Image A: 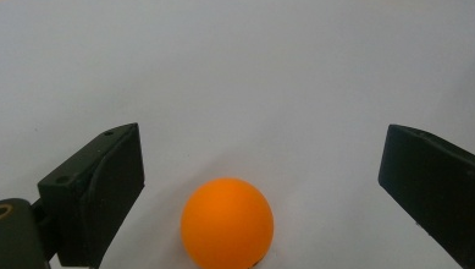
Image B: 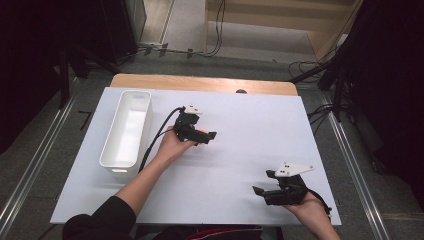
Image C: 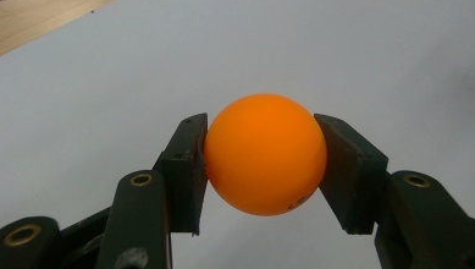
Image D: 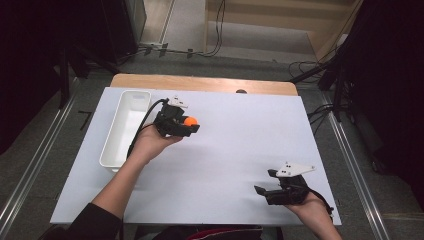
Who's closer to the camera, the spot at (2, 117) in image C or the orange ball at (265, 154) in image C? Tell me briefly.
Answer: The orange ball at (265, 154) in image C is closest.
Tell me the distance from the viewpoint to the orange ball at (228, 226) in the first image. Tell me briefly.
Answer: 0.102 m, roughly.
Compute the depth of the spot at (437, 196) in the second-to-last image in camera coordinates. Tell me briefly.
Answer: Roughly 0.066 m.
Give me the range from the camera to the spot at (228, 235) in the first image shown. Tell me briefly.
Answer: 0.102 m, roughly.
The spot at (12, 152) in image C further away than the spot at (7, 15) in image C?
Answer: no
